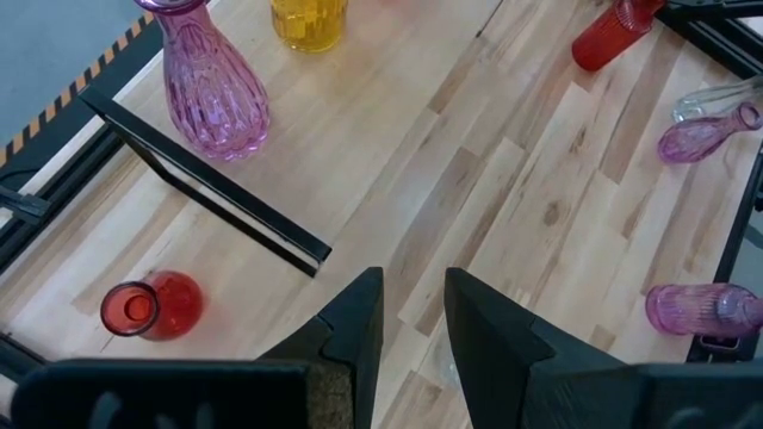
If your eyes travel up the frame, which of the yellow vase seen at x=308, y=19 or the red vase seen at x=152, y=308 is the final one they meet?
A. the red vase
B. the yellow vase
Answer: B
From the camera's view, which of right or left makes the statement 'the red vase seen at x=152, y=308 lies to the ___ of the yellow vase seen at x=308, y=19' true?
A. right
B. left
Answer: B
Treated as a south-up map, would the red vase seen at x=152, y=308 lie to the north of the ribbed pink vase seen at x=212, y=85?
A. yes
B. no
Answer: A
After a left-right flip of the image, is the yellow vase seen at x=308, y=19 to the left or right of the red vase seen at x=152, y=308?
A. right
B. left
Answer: B
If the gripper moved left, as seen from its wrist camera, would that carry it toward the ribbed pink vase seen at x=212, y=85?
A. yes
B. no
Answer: A
